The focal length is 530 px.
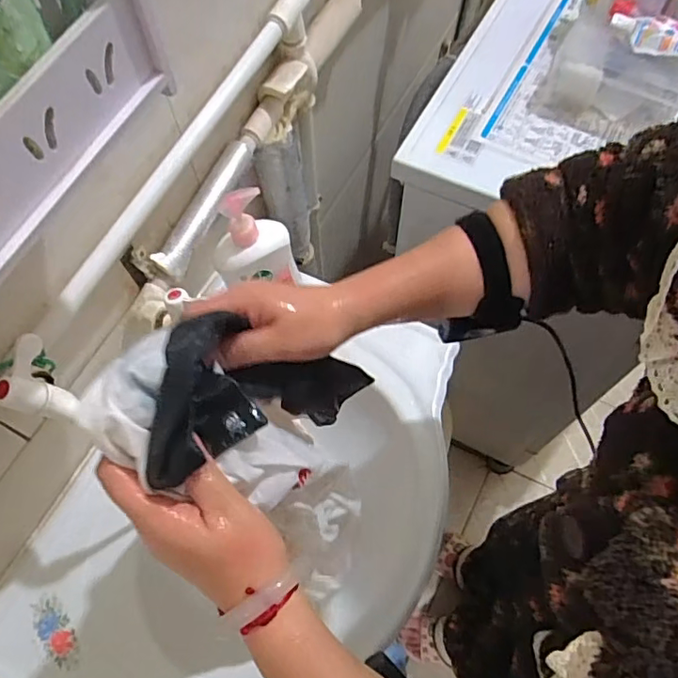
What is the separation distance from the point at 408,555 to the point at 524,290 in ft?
1.133

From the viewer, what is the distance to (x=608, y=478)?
292mm

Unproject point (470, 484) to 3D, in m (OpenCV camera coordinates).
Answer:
(0.358, 0.403, 1.413)

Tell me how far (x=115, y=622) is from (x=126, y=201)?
457 mm

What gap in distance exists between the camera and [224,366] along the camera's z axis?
1.199 feet

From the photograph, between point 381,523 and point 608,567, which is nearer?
point 608,567

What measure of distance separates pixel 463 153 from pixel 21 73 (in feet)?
1.941

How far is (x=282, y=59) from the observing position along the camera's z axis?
0.699m

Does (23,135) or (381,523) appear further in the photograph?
(381,523)

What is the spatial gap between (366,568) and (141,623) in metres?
0.262

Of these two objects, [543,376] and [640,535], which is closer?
[640,535]

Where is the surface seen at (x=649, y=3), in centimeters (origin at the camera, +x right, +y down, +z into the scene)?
(41.0, -43.5, 78.1)

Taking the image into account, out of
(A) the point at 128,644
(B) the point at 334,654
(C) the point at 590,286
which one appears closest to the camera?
(B) the point at 334,654

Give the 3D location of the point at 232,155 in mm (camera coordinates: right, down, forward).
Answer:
(-128, -214, 677)

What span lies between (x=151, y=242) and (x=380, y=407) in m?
0.340

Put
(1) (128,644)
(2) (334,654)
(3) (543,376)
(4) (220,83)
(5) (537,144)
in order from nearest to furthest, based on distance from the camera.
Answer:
(2) (334,654) → (1) (128,644) → (4) (220,83) → (5) (537,144) → (3) (543,376)

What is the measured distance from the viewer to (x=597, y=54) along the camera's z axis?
75.9cm

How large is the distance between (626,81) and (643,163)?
1.649 ft

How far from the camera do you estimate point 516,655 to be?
439 millimetres

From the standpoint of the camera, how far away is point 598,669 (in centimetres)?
18.4

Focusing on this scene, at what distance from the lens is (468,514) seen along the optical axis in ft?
4.526

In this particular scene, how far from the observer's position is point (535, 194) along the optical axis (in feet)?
1.320

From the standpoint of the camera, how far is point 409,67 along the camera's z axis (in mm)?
1369
